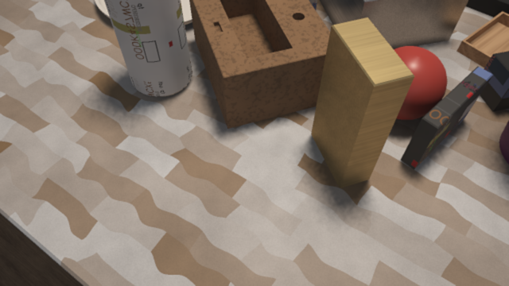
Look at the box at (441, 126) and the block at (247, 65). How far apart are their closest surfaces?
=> About 7 centimeters
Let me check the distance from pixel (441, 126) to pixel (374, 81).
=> About 9 centimeters
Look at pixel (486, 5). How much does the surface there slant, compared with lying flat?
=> About 90 degrees
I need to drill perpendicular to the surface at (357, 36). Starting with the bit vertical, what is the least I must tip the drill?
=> About 0 degrees
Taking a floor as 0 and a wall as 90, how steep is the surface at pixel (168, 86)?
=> About 90 degrees
